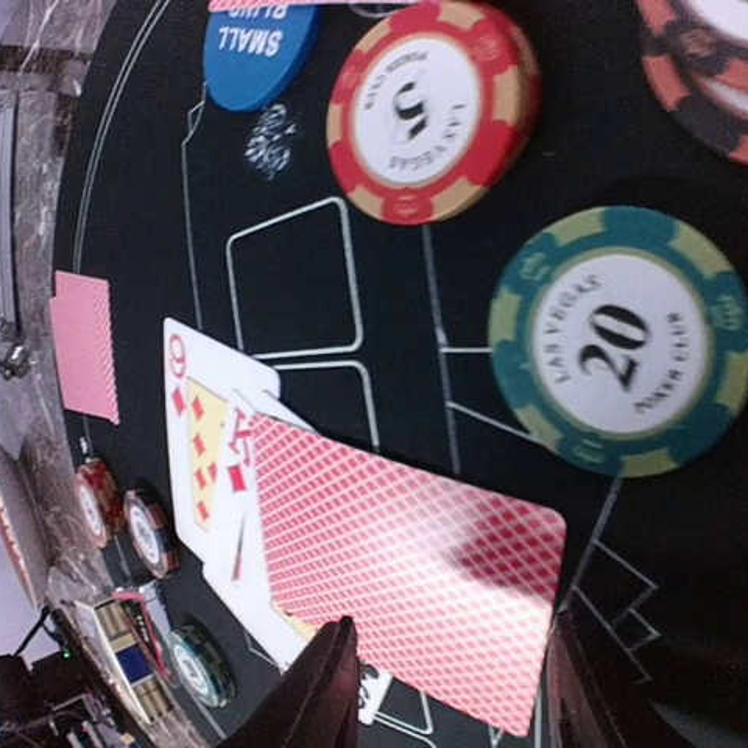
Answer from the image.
- Distance from the jaw tips to the red-backed card seen at (441, 568) along the approach axis?
- 1.8 cm
- Up or down, going by the wrist camera, to point the end effector at the blue disc seen at (257, 47)?
- Up
- Would you say the green chip seen at (620, 326) is less than 3 cm from the gripper's fingertips? Yes or no?
- No
